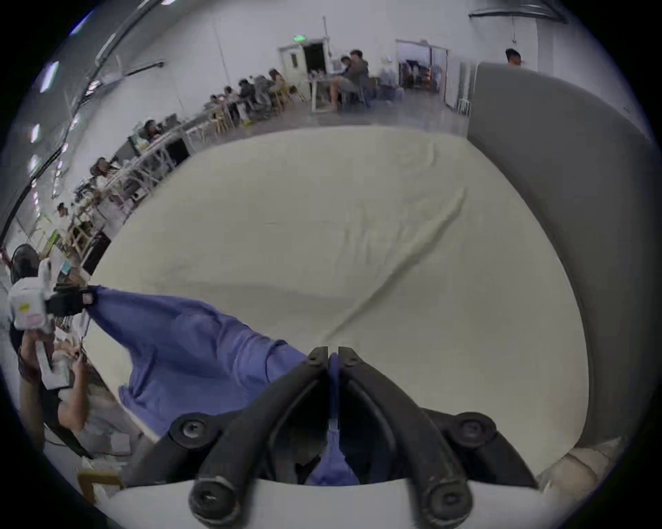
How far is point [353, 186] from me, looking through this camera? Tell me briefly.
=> The range from the camera to point [353, 186] is 54.7 centimeters.
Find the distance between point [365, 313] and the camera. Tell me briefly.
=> Measured from the camera, point [365, 313] is 32.1 centimeters away.
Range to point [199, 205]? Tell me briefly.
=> The camera sees point [199, 205] at a depth of 61.5 centimeters.
